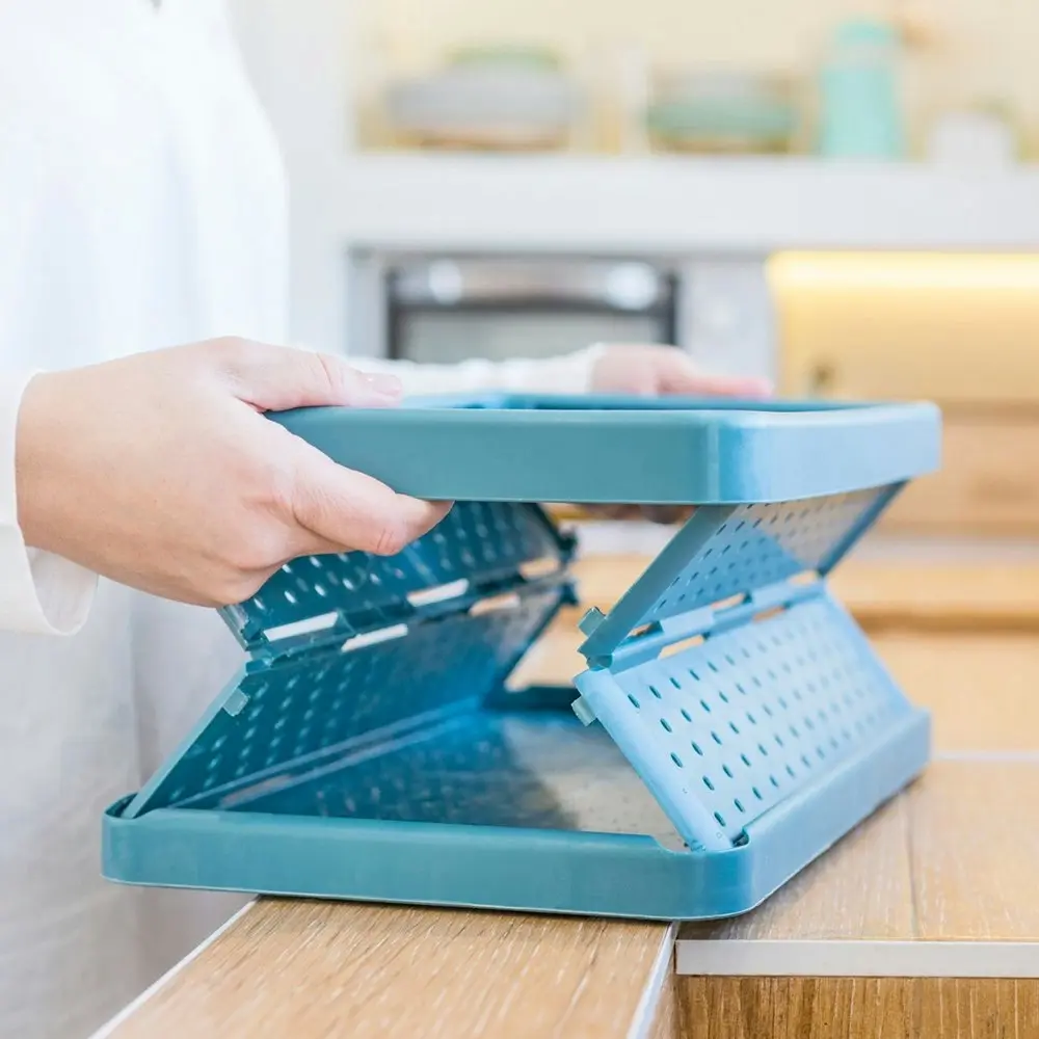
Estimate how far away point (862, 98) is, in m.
3.217
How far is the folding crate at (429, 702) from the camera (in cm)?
100.7
